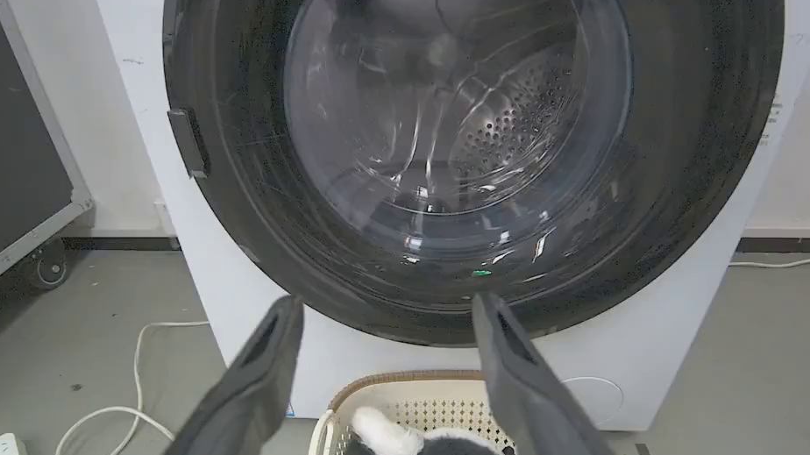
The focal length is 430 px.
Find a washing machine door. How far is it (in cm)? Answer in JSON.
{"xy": [674, 196], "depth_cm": 37.1}
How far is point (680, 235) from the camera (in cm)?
38.0
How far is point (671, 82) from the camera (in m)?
0.347
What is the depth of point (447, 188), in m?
0.473
